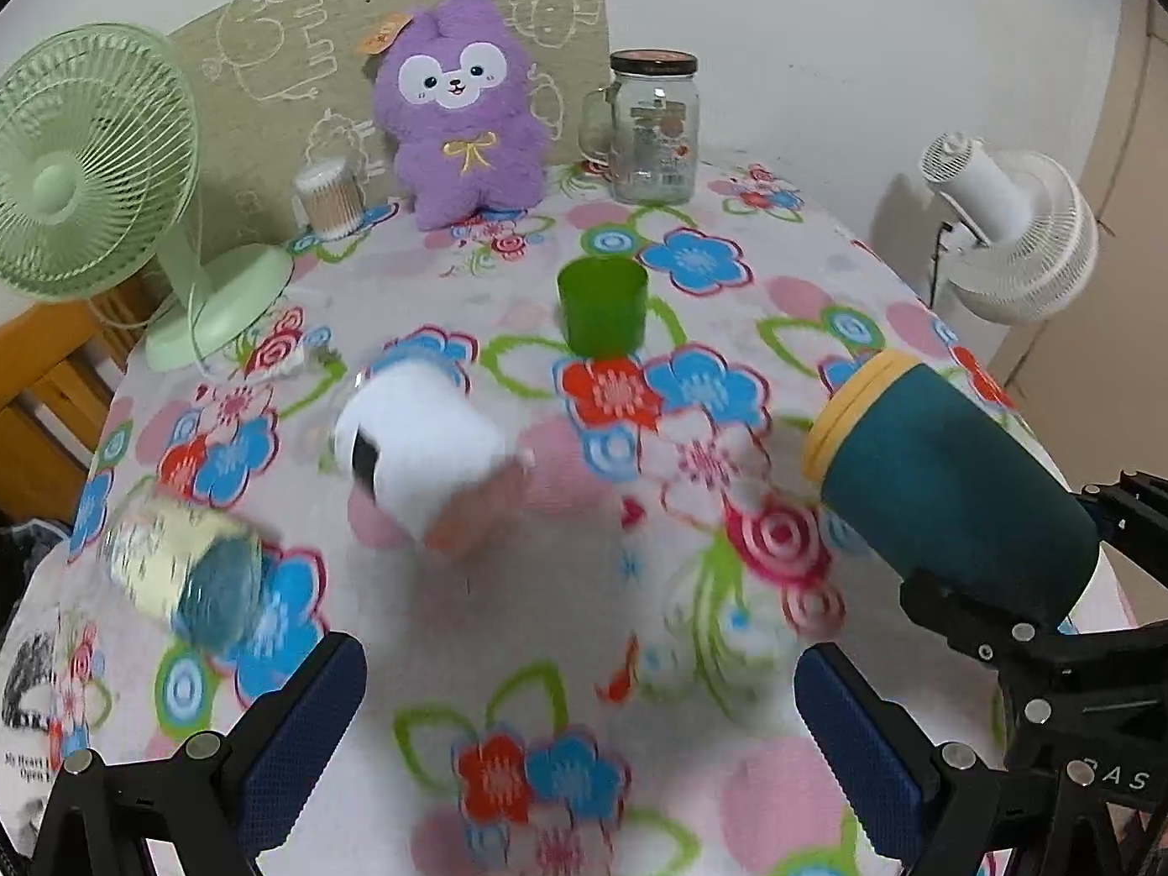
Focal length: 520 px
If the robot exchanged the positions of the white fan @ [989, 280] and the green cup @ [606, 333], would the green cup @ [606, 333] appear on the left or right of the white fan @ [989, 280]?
right

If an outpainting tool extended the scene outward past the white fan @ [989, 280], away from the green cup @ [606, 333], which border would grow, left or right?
right

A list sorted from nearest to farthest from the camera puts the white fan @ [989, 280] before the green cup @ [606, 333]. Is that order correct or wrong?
wrong

